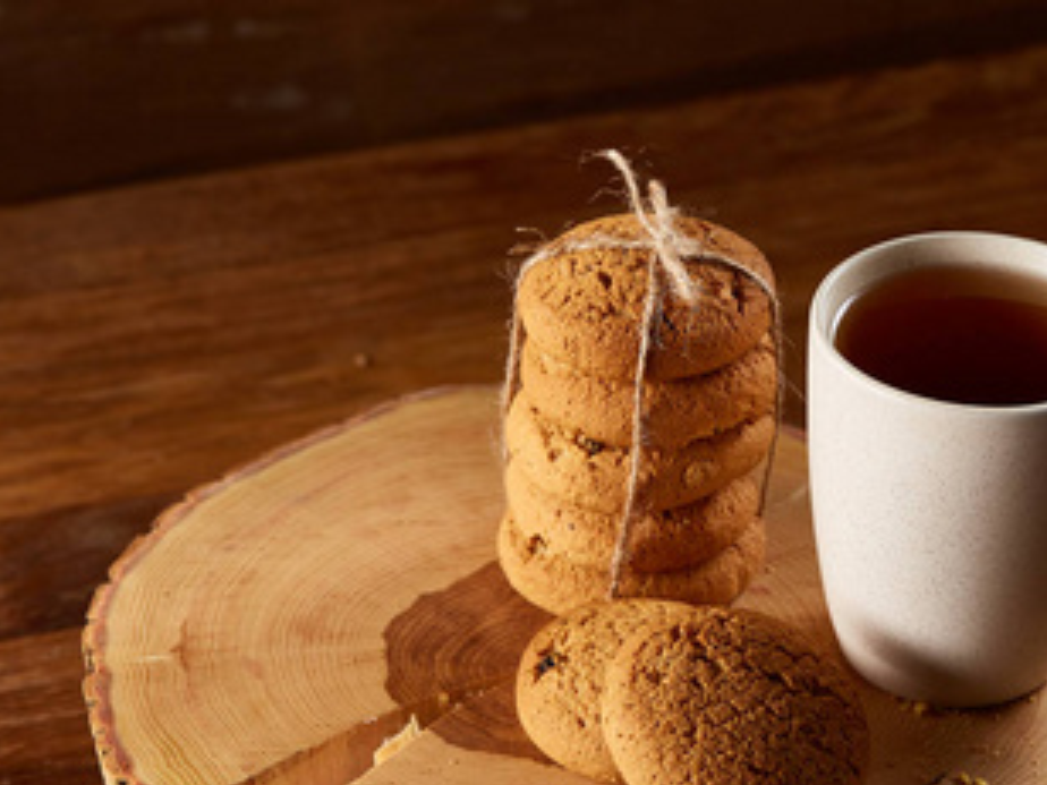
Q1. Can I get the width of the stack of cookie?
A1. Somewhere near 2.7 inches.

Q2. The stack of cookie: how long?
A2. Best guess, 3.9 inches.

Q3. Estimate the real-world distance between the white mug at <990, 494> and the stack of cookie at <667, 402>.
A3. Roughly 3.4 inches.

